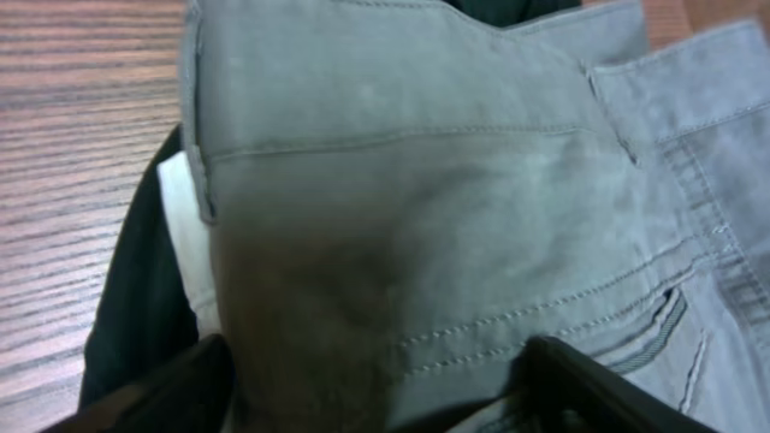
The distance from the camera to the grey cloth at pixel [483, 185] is 9 centimetres.
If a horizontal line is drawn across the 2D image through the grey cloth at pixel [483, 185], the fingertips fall below it.
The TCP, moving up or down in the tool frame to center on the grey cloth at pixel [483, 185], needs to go 4 centimetres up.
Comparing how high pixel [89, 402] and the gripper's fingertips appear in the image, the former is lower.
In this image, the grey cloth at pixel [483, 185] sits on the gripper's right.
